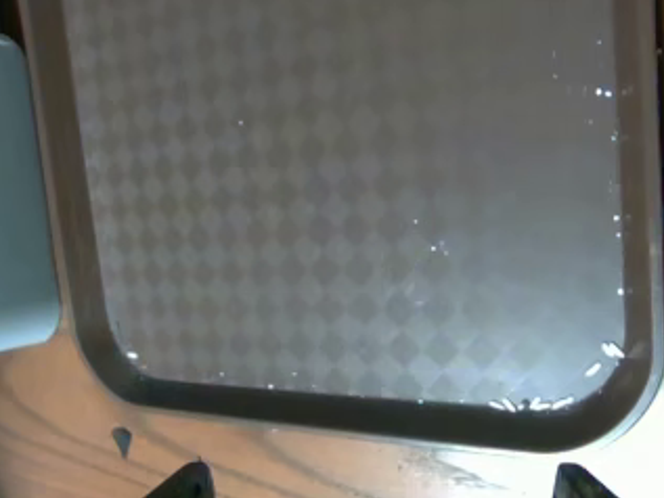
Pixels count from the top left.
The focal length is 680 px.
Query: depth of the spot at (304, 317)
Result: The spot at (304, 317) appears at a camera distance of 0.312 meters.
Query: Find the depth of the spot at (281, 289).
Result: The depth of the spot at (281, 289) is 0.317 meters.
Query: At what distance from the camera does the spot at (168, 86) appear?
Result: The range from the camera to the spot at (168, 86) is 0.334 meters.
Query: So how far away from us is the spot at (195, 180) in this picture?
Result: From the lens, the spot at (195, 180) is about 0.334 meters away.
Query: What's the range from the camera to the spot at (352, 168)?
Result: The scene depth at the spot at (352, 168) is 0.287 meters.
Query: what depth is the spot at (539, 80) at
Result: The spot at (539, 80) lies at roughly 0.242 meters from the camera.
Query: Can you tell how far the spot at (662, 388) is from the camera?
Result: Relative to the camera, the spot at (662, 388) sits at a depth of 0.234 meters.
